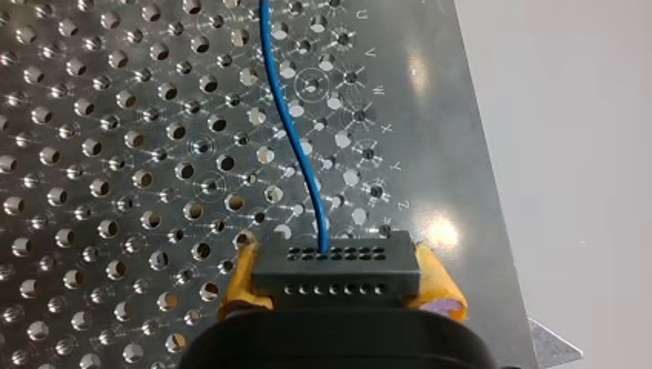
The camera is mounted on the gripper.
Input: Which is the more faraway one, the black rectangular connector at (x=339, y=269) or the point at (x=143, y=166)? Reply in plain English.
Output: Of the black rectangular connector at (x=339, y=269) and the point at (x=143, y=166), the more distant from the viewpoint is the point at (x=143, y=166).
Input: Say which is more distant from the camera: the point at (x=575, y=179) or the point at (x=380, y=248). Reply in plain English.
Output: Between the point at (x=575, y=179) and the point at (x=380, y=248), the greater distance from the camera belongs to the point at (x=575, y=179).
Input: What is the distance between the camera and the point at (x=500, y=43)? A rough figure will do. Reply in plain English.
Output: The distance from the camera to the point at (x=500, y=43) comes out to 25 cm.
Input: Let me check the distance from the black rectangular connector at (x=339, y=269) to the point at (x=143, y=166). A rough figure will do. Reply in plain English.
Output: Between the black rectangular connector at (x=339, y=269) and the point at (x=143, y=166), the distance is 15 cm.
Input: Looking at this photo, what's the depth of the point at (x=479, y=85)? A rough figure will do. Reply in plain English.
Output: By my estimate, the point at (x=479, y=85) is 25 cm from the camera.
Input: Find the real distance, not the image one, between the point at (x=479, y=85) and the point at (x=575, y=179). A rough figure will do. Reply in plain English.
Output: The point at (x=479, y=85) and the point at (x=575, y=179) are 7 cm apart.
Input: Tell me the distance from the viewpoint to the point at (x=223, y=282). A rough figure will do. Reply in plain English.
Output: The point at (x=223, y=282) is at a depth of 22 cm.
